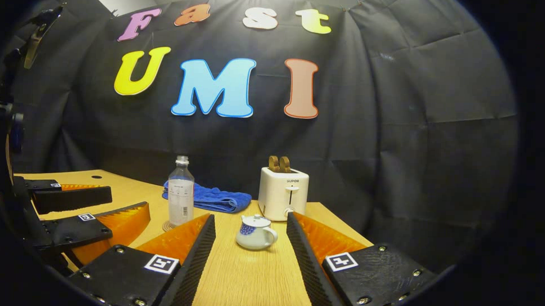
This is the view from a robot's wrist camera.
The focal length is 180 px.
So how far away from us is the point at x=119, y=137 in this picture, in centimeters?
61.0 cm.

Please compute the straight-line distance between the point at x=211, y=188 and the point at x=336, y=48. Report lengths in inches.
40.6 in.

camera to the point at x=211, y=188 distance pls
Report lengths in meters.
0.708 m.

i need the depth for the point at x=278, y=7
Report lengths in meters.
0.762 m.

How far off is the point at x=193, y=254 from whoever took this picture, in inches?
3.2 in.

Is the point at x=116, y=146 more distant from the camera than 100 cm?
No.

